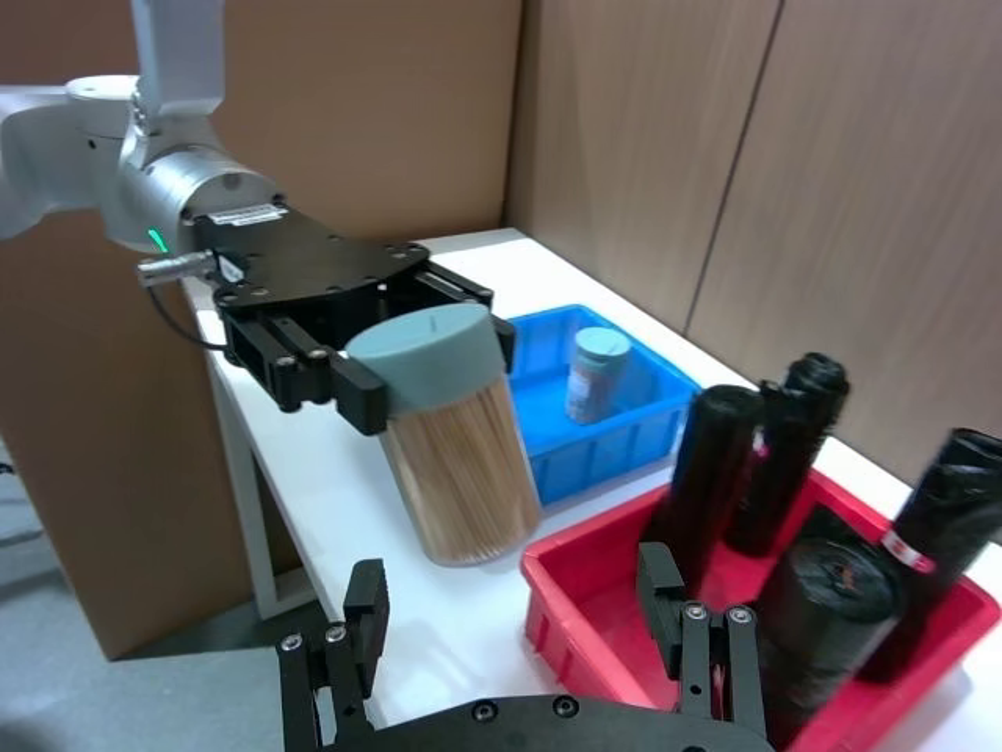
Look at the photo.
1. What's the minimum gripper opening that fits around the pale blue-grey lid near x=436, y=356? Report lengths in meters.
0.038 m
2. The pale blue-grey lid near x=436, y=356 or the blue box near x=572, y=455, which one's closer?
The pale blue-grey lid
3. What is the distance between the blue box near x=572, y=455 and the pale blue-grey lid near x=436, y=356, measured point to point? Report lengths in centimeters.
30.7 cm
